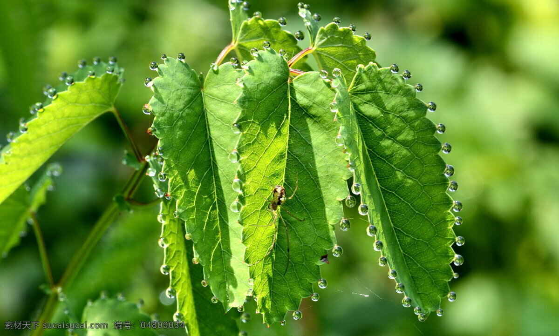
[request] Distance of the small spider from the lens? No need to be exact.
[reply] 12 centimetres
[request] Camera-to-green leaf at pixel (287, 164) range? No need to be exact.
[reply] 12 centimetres
[request] does the surface at (280, 179) exceed 5 centimetres in distance from the camera
[reply] Yes
[request] How far are the small spider at pixel (276, 215) and the surface at (221, 266) from each other? No need to be exact.
[reply] 1 centimetre
[request] Checking: how far is the surface at (221, 266) from my camera right now? No need to be exact.
[reply] 12 centimetres
[request] Straight-line distance, the surface at (216, 271) to the green leaf at pixel (287, 164)? No need to be exact.
[reply] 2 centimetres
